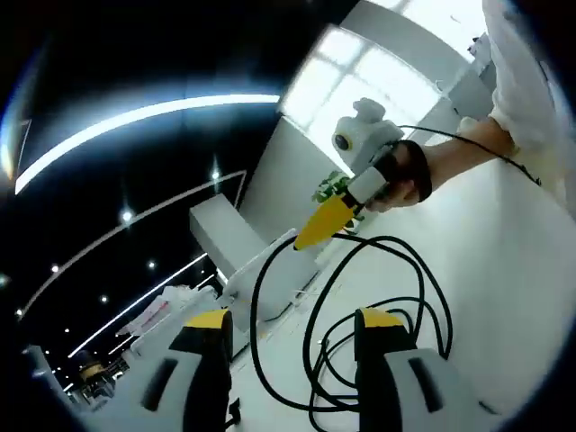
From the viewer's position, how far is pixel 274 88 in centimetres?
260.1

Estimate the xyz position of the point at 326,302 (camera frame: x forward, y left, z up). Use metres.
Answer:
(0.460, -0.083, -0.218)

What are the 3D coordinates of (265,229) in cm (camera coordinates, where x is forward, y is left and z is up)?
(458.0, 69.9, -22.9)

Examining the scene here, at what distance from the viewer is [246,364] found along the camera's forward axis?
0.429 meters

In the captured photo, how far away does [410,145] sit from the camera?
0.586 feet

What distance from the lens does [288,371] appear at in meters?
0.267

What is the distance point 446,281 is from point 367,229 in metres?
0.665

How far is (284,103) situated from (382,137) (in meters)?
3.199

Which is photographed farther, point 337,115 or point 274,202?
point 274,202

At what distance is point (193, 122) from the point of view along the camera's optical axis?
6.839 feet

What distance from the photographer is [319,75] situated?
217.3cm

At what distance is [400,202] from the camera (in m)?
0.200

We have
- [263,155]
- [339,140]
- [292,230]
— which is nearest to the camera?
[339,140]

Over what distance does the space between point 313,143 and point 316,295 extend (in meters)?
2.644

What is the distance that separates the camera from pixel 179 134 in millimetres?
2051

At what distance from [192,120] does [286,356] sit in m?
2.736
